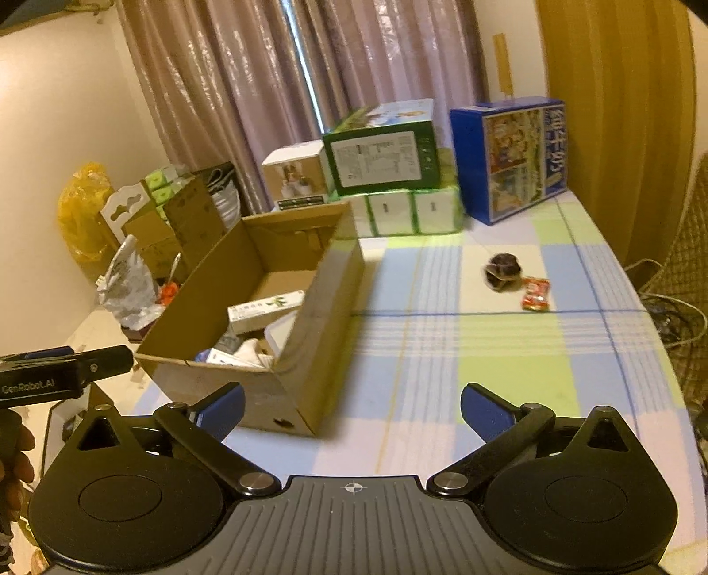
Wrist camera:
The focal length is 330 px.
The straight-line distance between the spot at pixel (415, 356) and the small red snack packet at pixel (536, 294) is 20.7 cm.
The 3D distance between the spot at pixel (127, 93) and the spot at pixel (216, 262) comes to 195.9 cm.
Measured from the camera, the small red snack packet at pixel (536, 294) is 43.9 cm away.
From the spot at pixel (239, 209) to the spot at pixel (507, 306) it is 162.1 cm.
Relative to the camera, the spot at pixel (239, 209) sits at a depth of 172.1 cm.
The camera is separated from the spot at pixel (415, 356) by 43.5 cm.
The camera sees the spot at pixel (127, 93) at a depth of 140.8 cm.
